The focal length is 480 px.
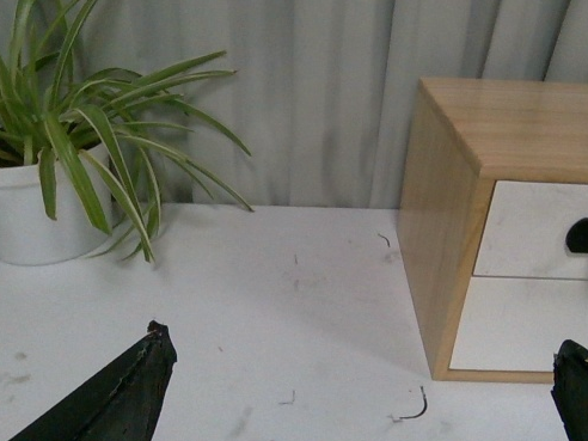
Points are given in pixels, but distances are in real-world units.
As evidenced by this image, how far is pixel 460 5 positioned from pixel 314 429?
0.47 metres

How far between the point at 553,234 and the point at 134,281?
0.43 m

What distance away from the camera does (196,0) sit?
1.848 feet

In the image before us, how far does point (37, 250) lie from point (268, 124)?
319 millimetres

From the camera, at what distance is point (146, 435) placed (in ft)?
0.30

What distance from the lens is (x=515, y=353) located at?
0.40m

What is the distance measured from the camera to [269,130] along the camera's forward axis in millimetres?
651

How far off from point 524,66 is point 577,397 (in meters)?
0.58

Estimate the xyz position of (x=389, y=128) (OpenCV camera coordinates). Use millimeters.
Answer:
(125, -120, 624)

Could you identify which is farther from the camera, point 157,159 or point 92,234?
point 157,159

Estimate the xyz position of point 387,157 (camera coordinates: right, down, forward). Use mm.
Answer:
(128, -86, 650)

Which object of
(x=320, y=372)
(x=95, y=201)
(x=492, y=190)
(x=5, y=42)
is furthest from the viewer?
(x=5, y=42)

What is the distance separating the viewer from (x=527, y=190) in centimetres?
32.0

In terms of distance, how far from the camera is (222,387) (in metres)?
0.41

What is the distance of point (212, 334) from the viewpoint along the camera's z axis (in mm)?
473

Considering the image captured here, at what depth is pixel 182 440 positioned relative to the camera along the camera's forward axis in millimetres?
367

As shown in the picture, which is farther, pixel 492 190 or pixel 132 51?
pixel 132 51
